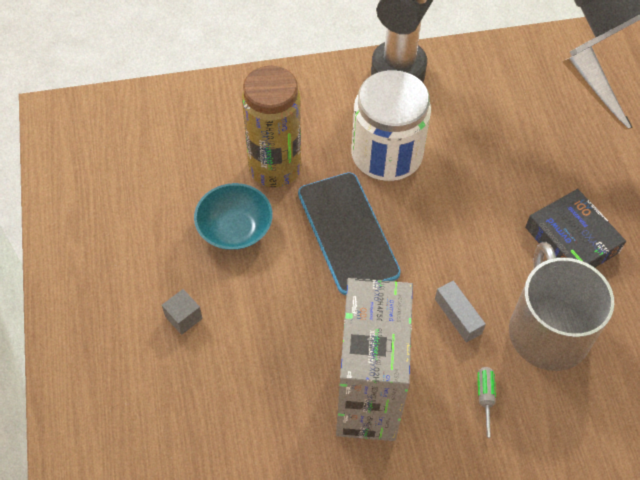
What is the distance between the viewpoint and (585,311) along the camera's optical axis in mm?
969

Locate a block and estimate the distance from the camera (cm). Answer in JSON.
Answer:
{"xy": [459, 311], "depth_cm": 95.8}

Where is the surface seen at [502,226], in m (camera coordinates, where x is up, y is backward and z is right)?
(0.016, -1.043, 0.211)

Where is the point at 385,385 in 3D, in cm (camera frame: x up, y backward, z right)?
(-12.7, -78.7, 5.7)

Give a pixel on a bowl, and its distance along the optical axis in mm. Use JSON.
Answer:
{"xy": [233, 216], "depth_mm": 1042}

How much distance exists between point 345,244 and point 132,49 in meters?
1.613

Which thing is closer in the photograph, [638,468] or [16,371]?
[638,468]

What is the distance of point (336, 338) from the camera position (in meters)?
0.967

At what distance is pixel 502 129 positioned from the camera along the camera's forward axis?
111.6cm

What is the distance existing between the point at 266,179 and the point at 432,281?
0.225m

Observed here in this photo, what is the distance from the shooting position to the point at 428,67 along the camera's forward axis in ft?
3.831

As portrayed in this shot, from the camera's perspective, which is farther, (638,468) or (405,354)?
(638,468)

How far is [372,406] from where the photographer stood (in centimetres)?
83.2

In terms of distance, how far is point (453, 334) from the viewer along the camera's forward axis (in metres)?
0.971

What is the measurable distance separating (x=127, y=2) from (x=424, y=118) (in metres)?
1.753

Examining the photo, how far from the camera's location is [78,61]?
2.424 m

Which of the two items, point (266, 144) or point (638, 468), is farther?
point (266, 144)

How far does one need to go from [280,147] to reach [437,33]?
1.606 meters

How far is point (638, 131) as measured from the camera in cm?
111.7
